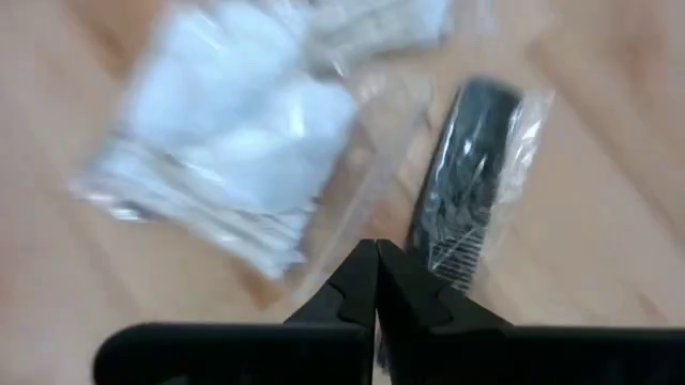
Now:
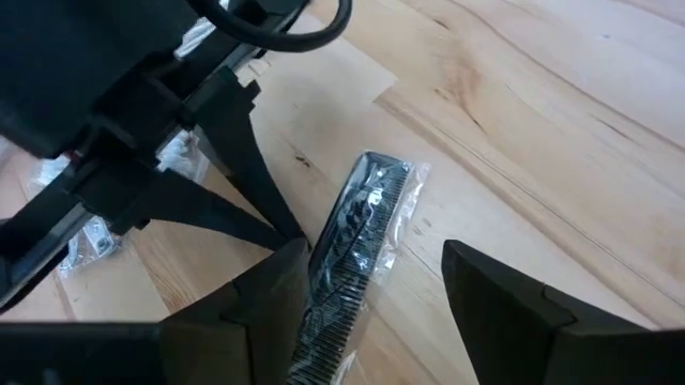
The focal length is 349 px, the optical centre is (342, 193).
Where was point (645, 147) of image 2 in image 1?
out of view
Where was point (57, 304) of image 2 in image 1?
[80, 256]
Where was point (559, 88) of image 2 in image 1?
out of view
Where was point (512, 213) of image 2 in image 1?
[662, 228]
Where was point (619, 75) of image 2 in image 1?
out of view
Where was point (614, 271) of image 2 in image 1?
out of view
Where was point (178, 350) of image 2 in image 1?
on the gripper
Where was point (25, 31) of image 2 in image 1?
moved
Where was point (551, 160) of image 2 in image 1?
out of view
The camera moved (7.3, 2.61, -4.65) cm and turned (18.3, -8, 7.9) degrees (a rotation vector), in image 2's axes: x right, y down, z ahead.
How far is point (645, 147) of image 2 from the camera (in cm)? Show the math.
Match in image 1: out of view, so can't triangulate
Depth ≈ 15.7 cm
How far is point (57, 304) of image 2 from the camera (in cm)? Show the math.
Match in image 1: (80, 256)
Lens distortion: small
With the camera's turn undone = (80, 256) rotated by (-18.3, 8, -7.9) degrees = (141, 406)
Disparity in y = 406 - 304 = 102 px
Pixels from centre = 406 - 193 = 213 px
Depth = (focal length × move down - pixels from centre × move ahead) / disparity = (349 × 2.61 - 213 × (-4.65)) / 102 = (910.89 - (-990.45)) / 102 = 1901.34 / 102 = 18.6 cm
